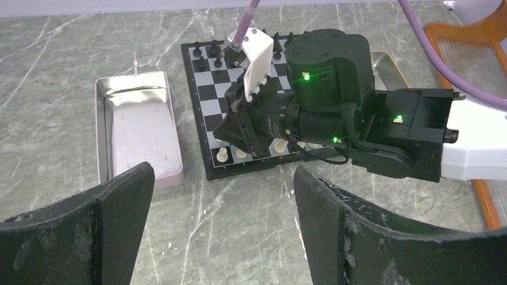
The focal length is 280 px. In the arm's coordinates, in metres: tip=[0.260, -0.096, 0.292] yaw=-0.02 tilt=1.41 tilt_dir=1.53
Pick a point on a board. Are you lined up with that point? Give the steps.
Board: at (211, 80)
Where the gripper would land, going straight down: (205, 244)
Gap right in the picture: about -0.008 m, ignoring height (the point only appears right of the landing spot because of the viewpoint)
Gap up in the picture: about 0.286 m
Picture right, in the arm's axes = (cos(yaw), sin(yaw)) = (cos(-0.02), sin(-0.02)) = (1.000, -0.020)
Picture up, in the arm's axes = (-sin(yaw), cos(yaw)) = (0.020, 1.000)
Move = gap right * picture right + gap up * picture up = -0.008 * (1.000, -0.020) + 0.286 * (0.020, 1.000) = (-0.002, 0.286) m
New position = tip + move = (0.260, -0.096) + (-0.002, 0.286) = (0.258, 0.190) m
Distance to move = sqrt((-0.002)^2 + 0.286^2) = 0.286 m
Lined up (within 0.02 m)? 0.286 >= 0.02, so no
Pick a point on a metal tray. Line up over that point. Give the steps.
Metal tray: at (136, 127)
Where the gripper would land, going straight down: (205, 244)
Gap right in the picture: about -0.130 m
Gap up in the picture: about 0.184 m
Picture right, in the arm's axes = (cos(yaw), sin(yaw)) = (cos(-0.02), sin(-0.02)) = (1.000, -0.020)
Picture up, in the arm's axes = (-sin(yaw), cos(yaw)) = (0.020, 1.000)
Move = gap right * picture right + gap up * picture up = -0.130 * (1.000, -0.020) + 0.184 * (0.020, 1.000) = (-0.126, 0.187) m
New position = tip + move = (0.260, -0.096) + (-0.126, 0.187) = (0.134, 0.091) m
Distance to move = sqrt((-0.126)^2 + 0.187^2) = 0.225 m
Lined up already (within 0.02 m)? 0.225 >= 0.02, so no
